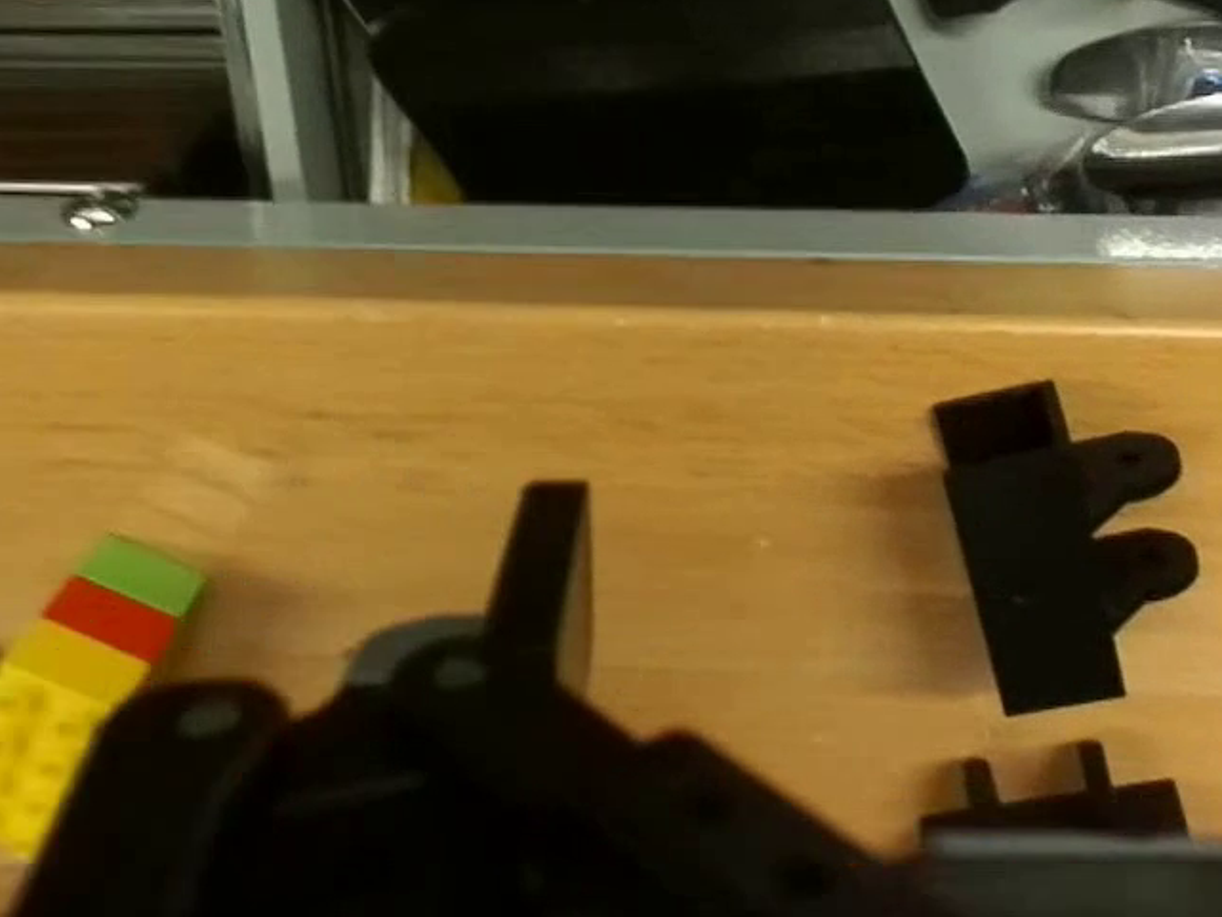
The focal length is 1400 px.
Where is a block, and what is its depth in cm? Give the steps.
Location: (128, 565)
Edges: (91, 552), (198, 598)
Span in the image = sqrt((198 - 91)^2 + (598 - 552)^2) = 116 px
True span: about 3.3 cm
Distance from the camera = focal length * true span / span in the image = 1400 * 3.3 / 116 = 39.8 cm
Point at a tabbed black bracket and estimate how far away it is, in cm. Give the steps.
Location: (1043, 485)
Edges: (1046, 383), (1104, 698)
Span in the image = sqrt((1104 - 1046)^2 + (698 - 383)^2) = 320 px
True span: about 8.2 cm
Distance from the camera = focal length * true span / span in the image = 1400 * 8.2 / 320 = 35.9 cm
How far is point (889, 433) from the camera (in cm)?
36.5
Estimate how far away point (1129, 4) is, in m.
0.457
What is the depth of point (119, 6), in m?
0.583
